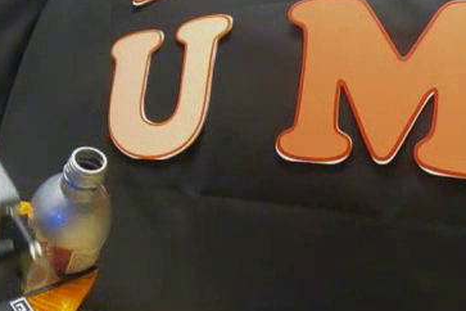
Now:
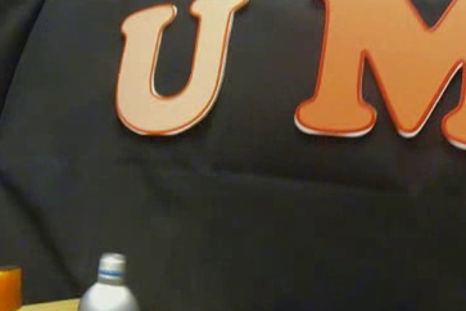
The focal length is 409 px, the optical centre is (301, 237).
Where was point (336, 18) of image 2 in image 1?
[314, 48]
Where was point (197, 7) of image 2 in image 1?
[182, 33]
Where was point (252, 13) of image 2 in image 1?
[234, 41]
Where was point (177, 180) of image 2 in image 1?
[168, 202]
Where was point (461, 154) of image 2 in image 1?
[432, 180]
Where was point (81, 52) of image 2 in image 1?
[74, 74]
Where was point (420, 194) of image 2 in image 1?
[393, 218]
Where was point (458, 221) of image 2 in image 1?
[430, 243]
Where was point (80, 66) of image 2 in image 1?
[73, 89]
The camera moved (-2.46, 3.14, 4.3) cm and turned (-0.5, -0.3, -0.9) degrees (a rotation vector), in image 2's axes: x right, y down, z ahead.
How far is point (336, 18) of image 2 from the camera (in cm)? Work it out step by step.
In image 1: (314, 48)
Lens distortion: too large to triangulate
Depth ≈ 56.9 cm
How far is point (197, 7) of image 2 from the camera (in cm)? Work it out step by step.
In image 1: (182, 33)
Lens distortion: too large to triangulate
Depth ≈ 67.7 cm
